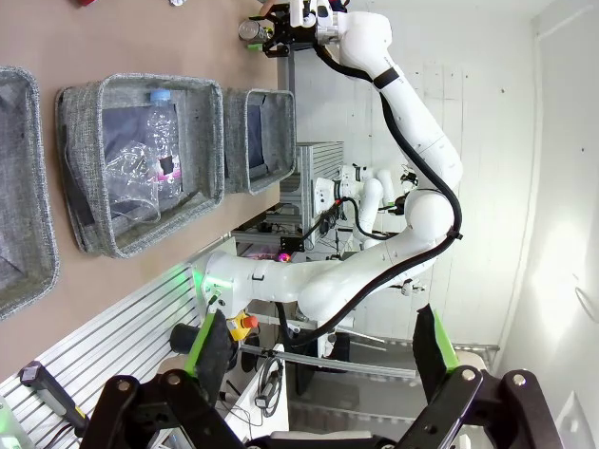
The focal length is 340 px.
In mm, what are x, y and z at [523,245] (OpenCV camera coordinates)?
(2395, 218, 3154)

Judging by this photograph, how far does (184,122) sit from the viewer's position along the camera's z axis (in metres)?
0.58

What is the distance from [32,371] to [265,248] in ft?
7.25

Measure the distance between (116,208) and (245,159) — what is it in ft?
0.95

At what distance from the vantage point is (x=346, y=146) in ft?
11.79

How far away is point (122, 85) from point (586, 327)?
8.721 ft

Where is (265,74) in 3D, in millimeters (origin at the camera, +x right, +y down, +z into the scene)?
(-95, -419, 900)

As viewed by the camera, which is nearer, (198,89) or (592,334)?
(198,89)

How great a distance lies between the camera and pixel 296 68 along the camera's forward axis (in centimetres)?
357.3

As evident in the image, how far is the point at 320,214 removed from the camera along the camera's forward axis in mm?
2064

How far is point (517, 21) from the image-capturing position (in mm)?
2640

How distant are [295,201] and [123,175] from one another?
65.76 inches

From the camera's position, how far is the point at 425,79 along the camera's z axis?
3173 mm

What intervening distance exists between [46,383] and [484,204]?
3703 mm

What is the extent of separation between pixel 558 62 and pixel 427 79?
1.39 meters

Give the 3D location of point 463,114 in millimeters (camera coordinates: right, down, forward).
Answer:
(1666, -1127, 3124)

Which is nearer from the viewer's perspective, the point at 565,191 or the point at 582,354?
the point at 582,354

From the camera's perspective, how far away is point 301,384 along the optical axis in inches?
108.48

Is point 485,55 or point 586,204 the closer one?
point 586,204

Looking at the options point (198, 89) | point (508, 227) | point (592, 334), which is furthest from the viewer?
point (508, 227)

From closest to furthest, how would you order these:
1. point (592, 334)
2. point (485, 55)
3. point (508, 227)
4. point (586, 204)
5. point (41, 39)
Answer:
1. point (41, 39)
2. point (592, 334)
3. point (586, 204)
4. point (485, 55)
5. point (508, 227)

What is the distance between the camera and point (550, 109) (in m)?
2.51

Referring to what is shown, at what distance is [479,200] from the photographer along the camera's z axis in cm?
325.4
